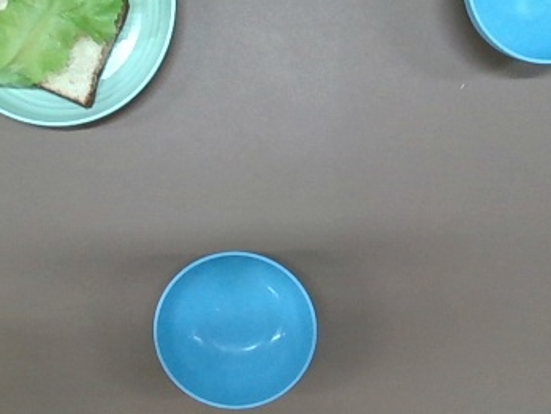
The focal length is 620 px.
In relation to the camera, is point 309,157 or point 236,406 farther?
point 309,157

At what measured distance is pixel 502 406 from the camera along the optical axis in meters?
0.57

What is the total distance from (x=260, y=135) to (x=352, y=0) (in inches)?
5.37

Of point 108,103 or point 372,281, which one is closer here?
point 108,103

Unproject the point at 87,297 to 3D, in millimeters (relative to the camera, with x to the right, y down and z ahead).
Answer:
(-170, 82, 546)

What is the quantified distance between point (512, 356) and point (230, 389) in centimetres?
26.3

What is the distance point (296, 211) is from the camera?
0.54m

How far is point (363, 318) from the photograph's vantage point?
559 millimetres

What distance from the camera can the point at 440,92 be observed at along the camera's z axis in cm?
53.7

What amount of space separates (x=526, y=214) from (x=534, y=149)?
0.189 ft

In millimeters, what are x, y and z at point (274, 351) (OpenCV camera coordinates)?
(-1, 127, 538)

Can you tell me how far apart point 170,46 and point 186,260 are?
18.5 cm

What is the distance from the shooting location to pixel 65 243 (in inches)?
21.23

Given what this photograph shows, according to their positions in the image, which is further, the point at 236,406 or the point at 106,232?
the point at 106,232

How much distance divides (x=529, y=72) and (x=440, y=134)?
92 millimetres

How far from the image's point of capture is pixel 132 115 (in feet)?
1.73

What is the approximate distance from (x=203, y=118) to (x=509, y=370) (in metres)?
0.36

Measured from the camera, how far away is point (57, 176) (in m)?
0.53

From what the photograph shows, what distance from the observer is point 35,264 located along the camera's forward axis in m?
0.54

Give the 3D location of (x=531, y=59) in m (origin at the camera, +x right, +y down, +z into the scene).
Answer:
(0.206, -0.118, 0.503)

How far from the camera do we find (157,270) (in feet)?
1.79
